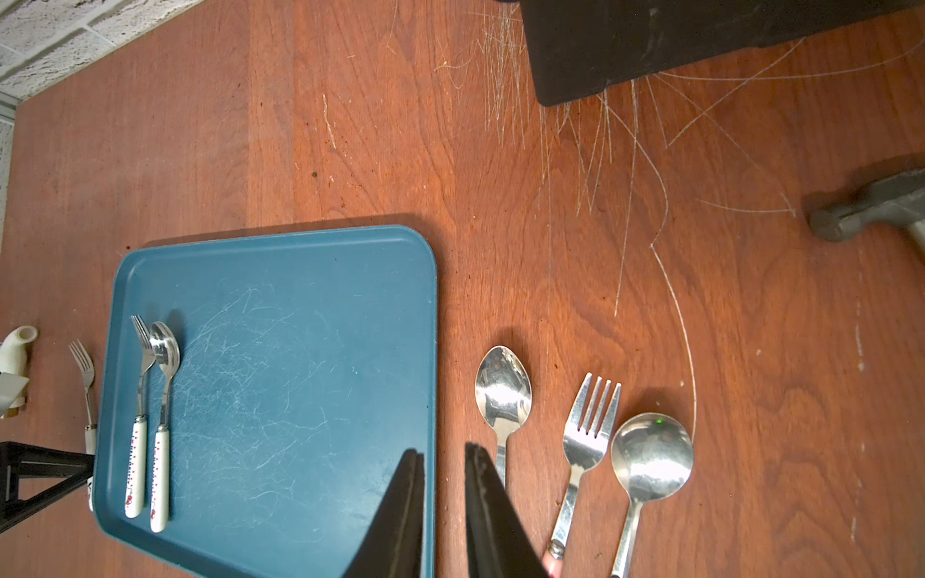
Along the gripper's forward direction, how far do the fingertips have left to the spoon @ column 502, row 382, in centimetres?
9.0 centimetres.
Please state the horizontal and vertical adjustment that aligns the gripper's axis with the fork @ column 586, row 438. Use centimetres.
Right by 7.7 centimetres and down by 7.0 centimetres.
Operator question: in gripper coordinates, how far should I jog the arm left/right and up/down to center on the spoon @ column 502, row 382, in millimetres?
Right by 31 millimetres and down by 49 millimetres.
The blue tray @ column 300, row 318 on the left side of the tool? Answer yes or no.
Yes.
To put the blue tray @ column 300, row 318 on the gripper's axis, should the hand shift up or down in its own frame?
Down.
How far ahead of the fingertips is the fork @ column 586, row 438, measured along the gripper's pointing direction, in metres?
0.069 metres.
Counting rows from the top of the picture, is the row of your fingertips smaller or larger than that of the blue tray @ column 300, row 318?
Larger.
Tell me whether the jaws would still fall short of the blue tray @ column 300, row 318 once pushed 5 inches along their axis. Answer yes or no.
Yes.
